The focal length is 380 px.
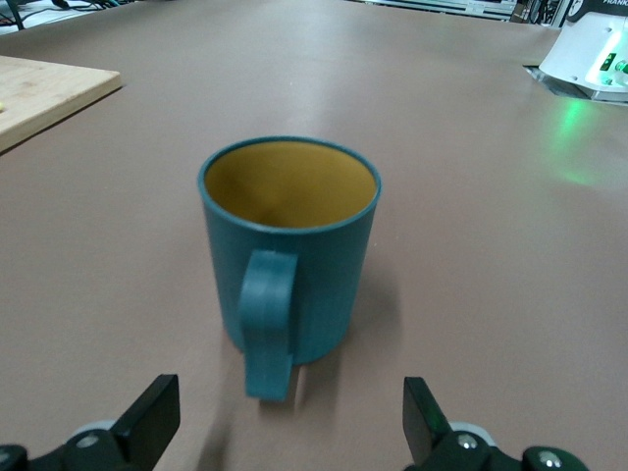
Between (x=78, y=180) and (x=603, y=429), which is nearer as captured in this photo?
(x=603, y=429)

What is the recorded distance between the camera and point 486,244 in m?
0.301

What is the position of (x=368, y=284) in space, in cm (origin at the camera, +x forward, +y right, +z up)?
(25.7, 3.5, -3.0)

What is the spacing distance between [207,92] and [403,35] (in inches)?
24.52

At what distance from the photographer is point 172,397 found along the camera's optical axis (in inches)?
5.66

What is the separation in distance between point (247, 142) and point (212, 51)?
0.576 meters

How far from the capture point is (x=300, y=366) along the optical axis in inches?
8.06

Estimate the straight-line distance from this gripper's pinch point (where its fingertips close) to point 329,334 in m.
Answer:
0.039

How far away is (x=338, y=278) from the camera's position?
169 mm

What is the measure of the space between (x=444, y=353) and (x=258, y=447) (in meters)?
0.114

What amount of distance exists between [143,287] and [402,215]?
0.207m

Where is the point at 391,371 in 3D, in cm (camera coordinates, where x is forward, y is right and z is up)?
(20.7, 4.0, -7.2)

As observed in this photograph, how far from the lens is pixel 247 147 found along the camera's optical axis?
0.194 metres

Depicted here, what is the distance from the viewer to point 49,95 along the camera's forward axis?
16.26 inches

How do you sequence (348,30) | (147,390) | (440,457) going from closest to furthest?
(440,457)
(147,390)
(348,30)

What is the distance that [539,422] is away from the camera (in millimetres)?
191

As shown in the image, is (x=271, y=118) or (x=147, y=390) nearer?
(x=147, y=390)

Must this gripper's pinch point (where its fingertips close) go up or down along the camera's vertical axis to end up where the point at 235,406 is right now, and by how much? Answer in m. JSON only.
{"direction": "down", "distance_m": 0.019}

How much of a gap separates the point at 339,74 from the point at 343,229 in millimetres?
548

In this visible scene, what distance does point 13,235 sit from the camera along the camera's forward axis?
26.5cm

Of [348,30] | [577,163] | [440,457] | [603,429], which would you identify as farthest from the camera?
[348,30]

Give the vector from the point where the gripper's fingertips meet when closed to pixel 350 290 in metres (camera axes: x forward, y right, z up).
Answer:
(0.024, 0.027, 0.037)

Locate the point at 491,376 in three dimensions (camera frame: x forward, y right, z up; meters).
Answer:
(0.209, 0.096, -0.076)

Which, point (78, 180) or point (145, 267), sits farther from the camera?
point (78, 180)

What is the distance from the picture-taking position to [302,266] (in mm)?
154

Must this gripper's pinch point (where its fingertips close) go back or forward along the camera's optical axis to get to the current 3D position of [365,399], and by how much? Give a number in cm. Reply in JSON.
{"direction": "forward", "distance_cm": 2.9}

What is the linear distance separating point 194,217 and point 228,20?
2.570 ft
